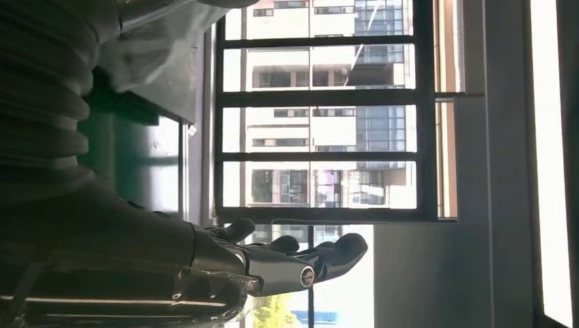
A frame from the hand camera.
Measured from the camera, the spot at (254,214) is 10.5 ft away.
